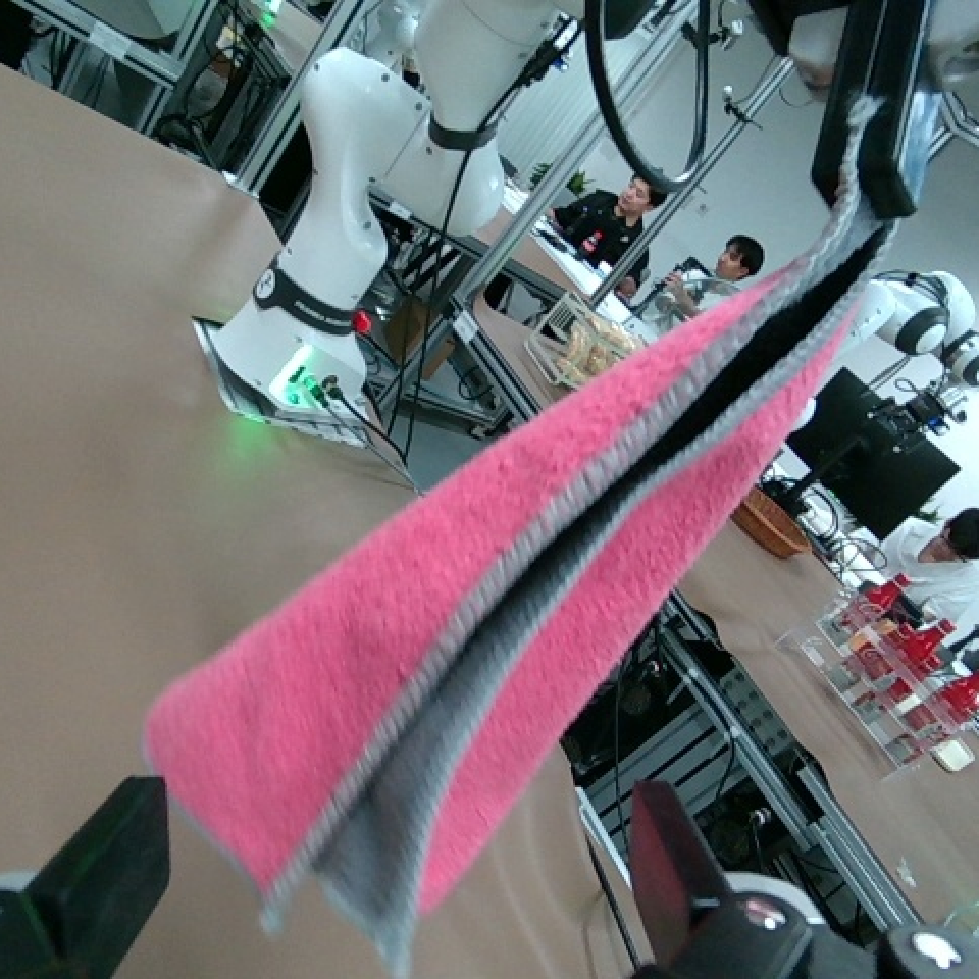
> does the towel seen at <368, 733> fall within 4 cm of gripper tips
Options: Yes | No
Yes
